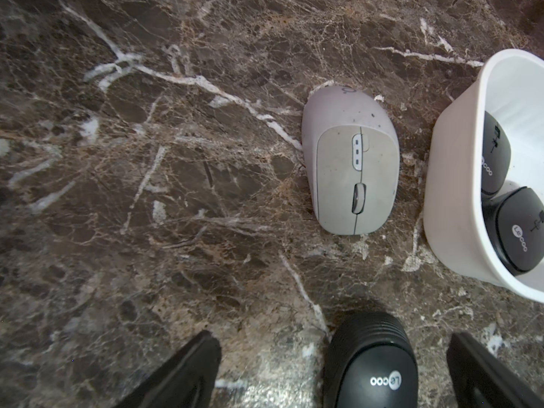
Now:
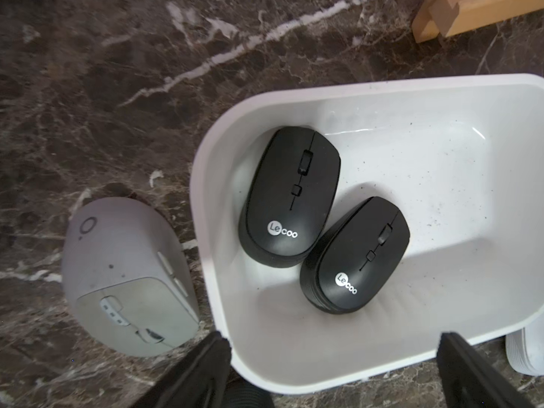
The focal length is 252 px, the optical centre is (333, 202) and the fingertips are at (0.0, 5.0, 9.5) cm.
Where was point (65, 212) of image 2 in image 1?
[310, 86]
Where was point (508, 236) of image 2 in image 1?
out of view
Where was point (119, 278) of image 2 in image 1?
[376, 126]
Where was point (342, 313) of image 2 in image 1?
[514, 268]
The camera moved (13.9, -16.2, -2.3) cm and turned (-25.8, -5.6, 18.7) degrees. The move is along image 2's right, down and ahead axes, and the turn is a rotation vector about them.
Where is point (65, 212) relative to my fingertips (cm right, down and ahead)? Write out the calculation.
Same point in image 1: (310, 86)
Lens distortion: small
Without the rotation = (310, 86) rotated by (25.8, 5.6, -18.7) degrees = (257, -80)
Shift in y = -80 - 212 = -292 px
Pixels from centre = -80 - 202 = -282 px
Depth = (focal length × move down - pixels from centre × move ahead) / shift = (252 × (-16.2) - (-282) × (-2.3)) / (-292) = (-4082.4 - 648.6) / (-292) = -4731 / (-292) = 16.2 cm
Right of the camera = (x - centre x) × depth / focal length = (65 - 333) × 16.2 / 252 = -17.2 cm
Down from the camera = (y - centre y) × depth / focal length = (212 - 202) × 16.2 / 252 = 0.6 cm
Offset = (right, down, depth) - fingertips = (-17.2, 0.6, 16.2) - (0.0, 5.0, 9.5) = (-17.2, -4.4, 6.7) cm
Between the fingers? no
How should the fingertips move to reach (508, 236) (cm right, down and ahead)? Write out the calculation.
Same point in image 1: out of view, so can't triangulate
Estimated depth ≈ 22.4 cm
Right of the camera ≈ 15.7 cm
Down from the camera ≈ 2.9 cm
Offset = (right, down, depth) - fingertips = (15.7, 2.9, 22.4) - (0.0, 5.0, 9.5) = (15.7, -2.1, 12.9) cm
Between the fingers? no
